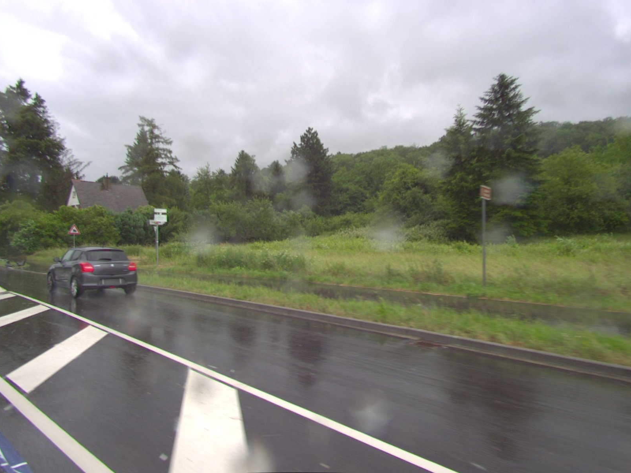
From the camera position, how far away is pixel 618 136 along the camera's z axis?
51527mm

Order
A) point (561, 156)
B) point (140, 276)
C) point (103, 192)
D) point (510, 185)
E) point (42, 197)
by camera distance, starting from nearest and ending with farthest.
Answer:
point (140, 276) → point (510, 185) → point (561, 156) → point (103, 192) → point (42, 197)

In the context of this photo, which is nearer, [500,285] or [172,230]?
[500,285]

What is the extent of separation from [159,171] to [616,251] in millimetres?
70156

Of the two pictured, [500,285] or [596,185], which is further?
[596,185]

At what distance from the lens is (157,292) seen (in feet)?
42.6

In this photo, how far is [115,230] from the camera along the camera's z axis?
39866mm

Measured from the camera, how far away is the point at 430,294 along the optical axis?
1127 cm

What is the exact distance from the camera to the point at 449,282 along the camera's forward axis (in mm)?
11970

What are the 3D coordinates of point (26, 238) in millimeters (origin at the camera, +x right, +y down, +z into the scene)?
(-26444, 198, 34890)

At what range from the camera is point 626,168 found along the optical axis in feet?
162

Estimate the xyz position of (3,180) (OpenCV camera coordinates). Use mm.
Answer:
(-38728, -6724, 47251)

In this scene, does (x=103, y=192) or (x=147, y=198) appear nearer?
(x=103, y=192)

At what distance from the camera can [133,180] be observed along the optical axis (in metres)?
62.6

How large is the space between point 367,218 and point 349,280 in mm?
62286

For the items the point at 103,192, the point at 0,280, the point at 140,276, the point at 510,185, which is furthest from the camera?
the point at 103,192

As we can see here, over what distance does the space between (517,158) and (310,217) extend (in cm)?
3503

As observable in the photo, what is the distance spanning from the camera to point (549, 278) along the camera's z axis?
10.6 meters

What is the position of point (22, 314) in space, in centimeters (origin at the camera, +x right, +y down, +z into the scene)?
(-646, 168, 841)

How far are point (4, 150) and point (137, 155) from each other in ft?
83.7

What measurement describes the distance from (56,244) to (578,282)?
1614 inches

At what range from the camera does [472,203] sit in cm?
4164

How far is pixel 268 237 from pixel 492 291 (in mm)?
38888
